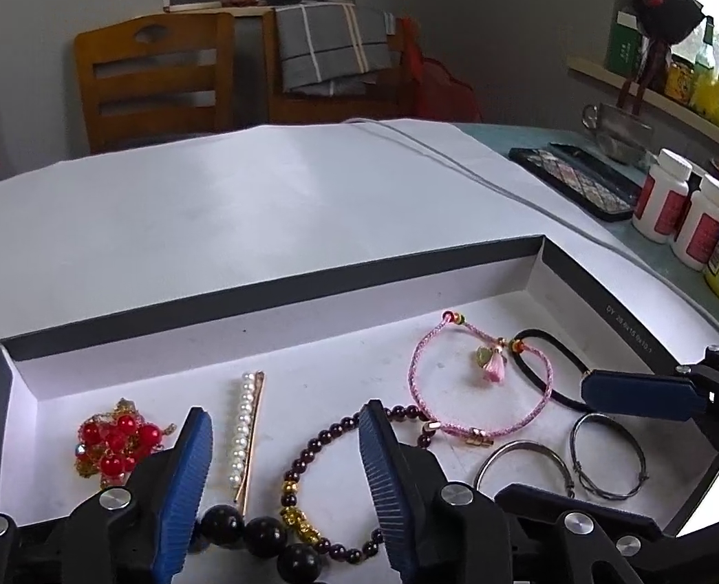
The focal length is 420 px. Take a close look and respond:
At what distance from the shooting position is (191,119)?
95.4 centimetres

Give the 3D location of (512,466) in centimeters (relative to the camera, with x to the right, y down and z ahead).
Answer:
(6.7, 7.2, 16.1)

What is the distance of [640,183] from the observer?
53.2cm

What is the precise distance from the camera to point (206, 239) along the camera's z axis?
0.885 ft

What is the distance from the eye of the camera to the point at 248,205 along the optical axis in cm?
31.0

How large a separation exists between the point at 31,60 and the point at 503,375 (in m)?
1.206

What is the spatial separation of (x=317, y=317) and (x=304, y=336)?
12 mm

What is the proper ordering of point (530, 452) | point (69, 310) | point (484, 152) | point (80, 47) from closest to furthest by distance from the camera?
point (530, 452)
point (69, 310)
point (484, 152)
point (80, 47)

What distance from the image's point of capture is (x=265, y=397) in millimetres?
175

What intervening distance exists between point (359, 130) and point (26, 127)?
97.0 cm

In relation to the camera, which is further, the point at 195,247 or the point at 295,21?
the point at 295,21

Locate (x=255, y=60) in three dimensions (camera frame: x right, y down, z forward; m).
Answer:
(-0.242, -0.596, 0.947)

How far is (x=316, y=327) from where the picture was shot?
0.654 ft

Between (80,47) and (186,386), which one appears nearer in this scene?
(186,386)

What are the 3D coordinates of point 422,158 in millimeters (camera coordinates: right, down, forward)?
(68, -139, 427)

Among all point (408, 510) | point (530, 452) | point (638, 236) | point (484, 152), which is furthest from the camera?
point (484, 152)

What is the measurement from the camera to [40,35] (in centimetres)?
69.3

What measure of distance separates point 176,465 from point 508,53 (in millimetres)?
1214

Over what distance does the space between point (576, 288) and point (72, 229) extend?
34.9 cm

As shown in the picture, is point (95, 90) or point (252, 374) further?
point (95, 90)

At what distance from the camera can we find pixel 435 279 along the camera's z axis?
219mm

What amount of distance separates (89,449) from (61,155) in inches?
45.61

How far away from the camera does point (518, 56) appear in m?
0.951
